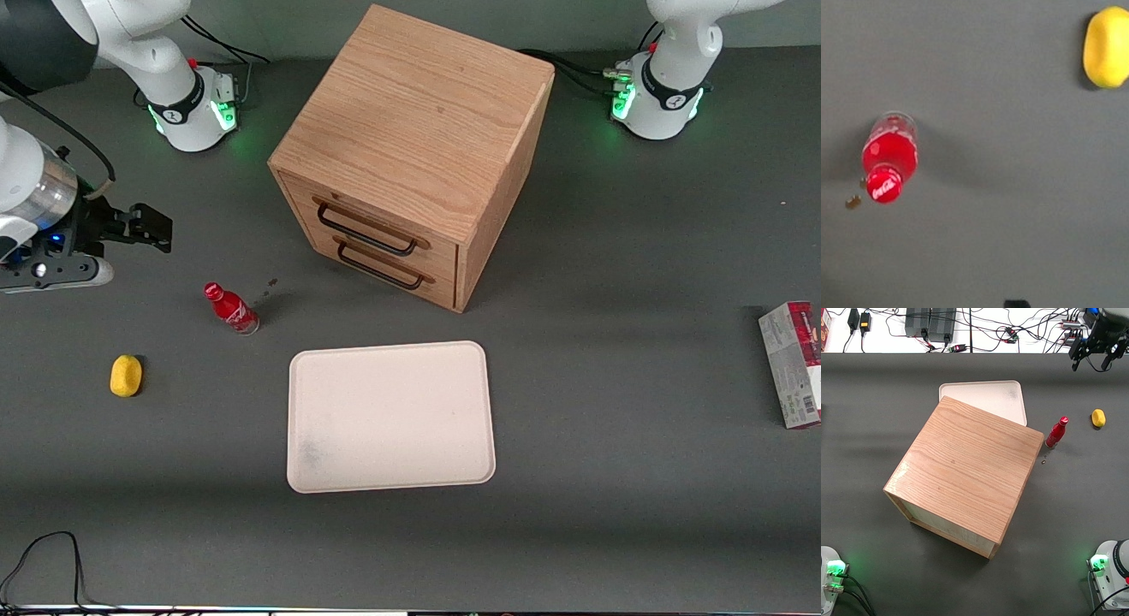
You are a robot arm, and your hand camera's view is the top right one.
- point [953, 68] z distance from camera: 52cm
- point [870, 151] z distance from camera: 42cm
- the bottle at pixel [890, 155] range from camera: 41cm
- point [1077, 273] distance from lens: 62cm
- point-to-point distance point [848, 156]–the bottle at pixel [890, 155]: 15cm
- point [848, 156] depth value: 53cm
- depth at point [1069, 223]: 60cm
